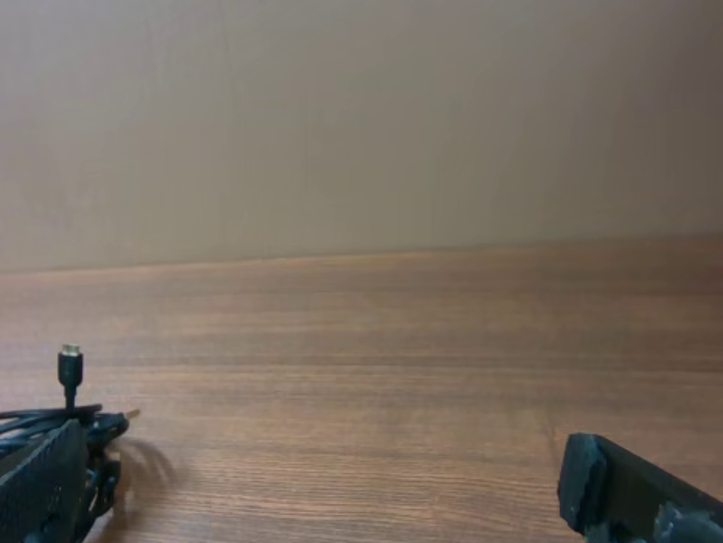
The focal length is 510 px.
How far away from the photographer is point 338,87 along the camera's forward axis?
0.559 meters

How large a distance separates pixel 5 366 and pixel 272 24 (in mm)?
450

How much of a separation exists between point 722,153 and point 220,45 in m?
0.551

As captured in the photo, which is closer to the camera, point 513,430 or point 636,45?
point 513,430

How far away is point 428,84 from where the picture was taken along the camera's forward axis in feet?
1.801

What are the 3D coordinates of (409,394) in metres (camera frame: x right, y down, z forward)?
(0.037, 0.094, 0.391)

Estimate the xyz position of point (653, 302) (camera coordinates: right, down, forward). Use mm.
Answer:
(266, 28, 474)

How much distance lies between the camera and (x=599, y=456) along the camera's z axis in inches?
3.48

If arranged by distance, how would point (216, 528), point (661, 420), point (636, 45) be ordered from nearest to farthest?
point (216, 528) < point (661, 420) < point (636, 45)

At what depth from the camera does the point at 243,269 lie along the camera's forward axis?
2.076 ft

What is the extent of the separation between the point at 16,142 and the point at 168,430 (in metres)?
0.487

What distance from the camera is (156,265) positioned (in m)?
0.680

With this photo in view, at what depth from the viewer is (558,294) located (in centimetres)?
50.1

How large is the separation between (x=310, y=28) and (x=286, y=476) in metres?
0.446

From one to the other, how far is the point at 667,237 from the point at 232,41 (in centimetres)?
53.6

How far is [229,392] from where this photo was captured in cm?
41.3

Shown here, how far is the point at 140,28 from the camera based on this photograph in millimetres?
551

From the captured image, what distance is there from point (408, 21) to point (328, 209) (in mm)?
226

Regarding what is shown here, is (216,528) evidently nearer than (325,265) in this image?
Yes

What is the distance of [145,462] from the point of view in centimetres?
35.0

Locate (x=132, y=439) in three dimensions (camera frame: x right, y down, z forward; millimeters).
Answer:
(-174, 128, 372)

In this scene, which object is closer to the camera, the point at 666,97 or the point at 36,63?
the point at 666,97

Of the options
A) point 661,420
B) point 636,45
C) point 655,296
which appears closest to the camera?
point 661,420
